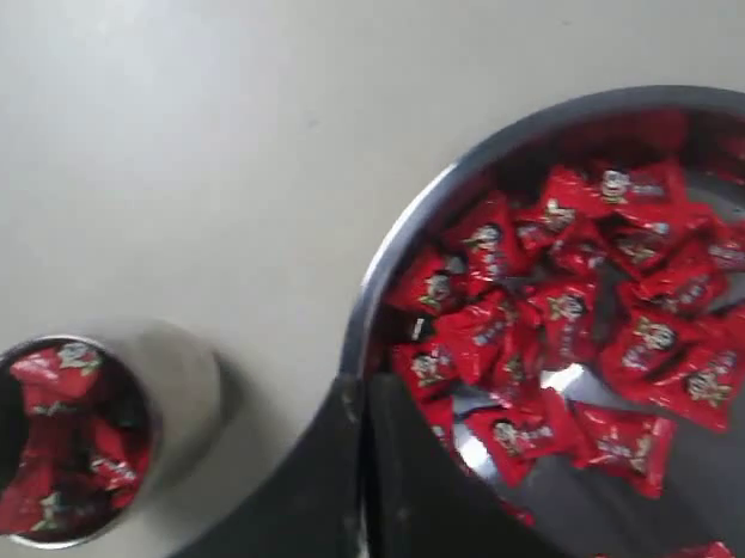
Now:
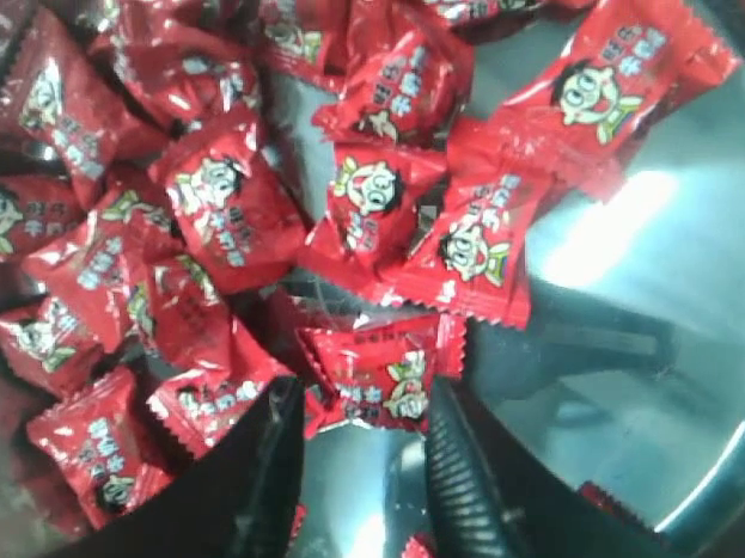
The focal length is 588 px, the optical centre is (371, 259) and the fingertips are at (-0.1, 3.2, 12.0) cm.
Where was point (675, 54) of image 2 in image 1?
out of view
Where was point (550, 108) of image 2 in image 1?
out of view
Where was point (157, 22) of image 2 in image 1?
[586, 224]
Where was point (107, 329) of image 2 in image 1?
[473, 370]
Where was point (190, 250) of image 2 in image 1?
[547, 340]
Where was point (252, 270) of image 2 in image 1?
[569, 360]
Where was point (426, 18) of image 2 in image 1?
[711, 261]
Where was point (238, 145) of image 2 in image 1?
[588, 292]
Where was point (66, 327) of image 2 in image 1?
[444, 363]
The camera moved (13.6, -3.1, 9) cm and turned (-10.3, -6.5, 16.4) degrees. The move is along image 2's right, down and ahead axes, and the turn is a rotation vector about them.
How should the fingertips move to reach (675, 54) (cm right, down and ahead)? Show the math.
Same point in image 1: out of view, so can't triangulate
Estimated depth ~ 12.0 cm
Right of the camera = (x - centre x) * depth / focal length = (675 - 371) * 12.0 / 588 = 6.2 cm
Down from the camera = (y - centre y) * depth / focal length = (54 - 259) * 12.0 / 588 = -4.2 cm
Offset = (right, down, depth) - fingertips = (6.2, -4.2, 12.0) - (-0.1, 3.2, 12.0) = (6.3, -7.4, 0.0) cm
Between the fingers? no
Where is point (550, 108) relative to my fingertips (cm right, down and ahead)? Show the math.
Same point in image 1: out of view, so can't triangulate
Estimated depth ~ 12.3 cm
Right of the camera = (x - centre x) * depth / focal length = (550 - 371) * 12.3 / 588 = 3.7 cm
Down from the camera = (y - centre y) * depth / focal length = (108 - 259) * 12.3 / 588 = -3.2 cm
Offset = (right, down, depth) - fingertips = (3.7, -3.2, 12.3) - (-0.1, 3.2, 12.0) = (3.8, -6.4, 0.3) cm
Between the fingers? no
